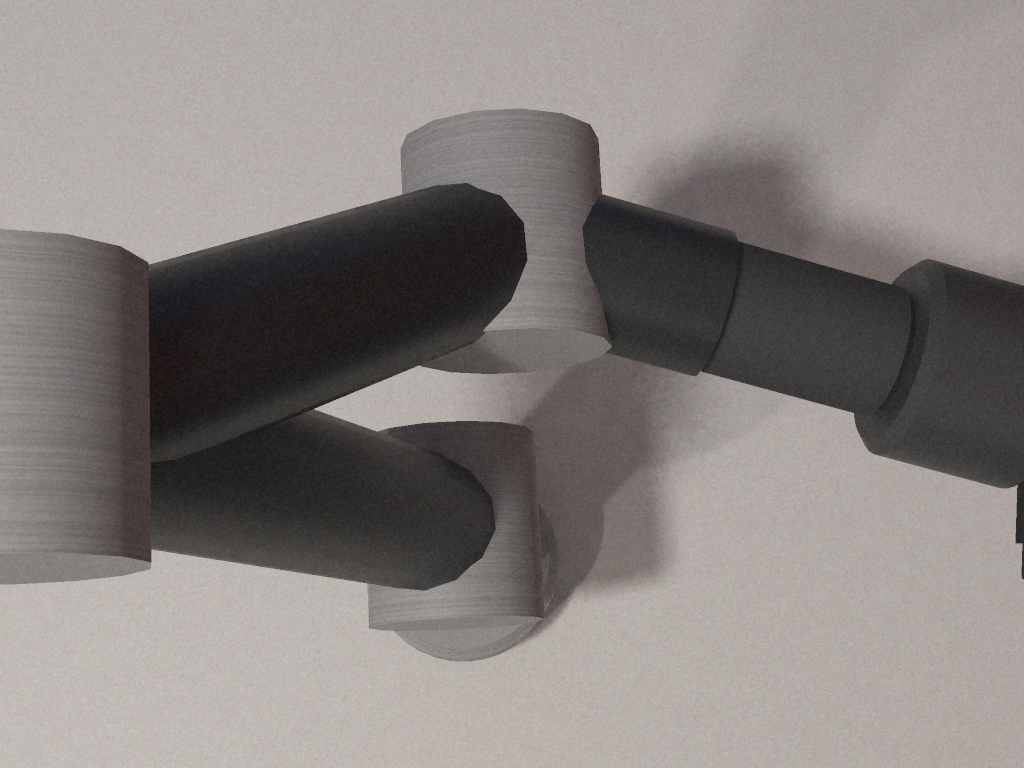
- Check whether the distance from the camera to the spot at pixel (x=12, y=339) is below 34 inches. True or false?
- true
- Check whether the distance from the camera to the spot at pixel (x=212, y=441) is below 8 inches. True or false?
- false
- Check whether the distance from the camera to the spot at pixel (x=117, y=386) is below 23 inches. True or false?
- true
- Check whether the distance from the camera to the spot at pixel (x=734, y=240) is below 40 inches. True or false?
- true
- Check whether the distance from the camera to the spot at pixel (x=448, y=365) is below 48 inches. True or false?
- true
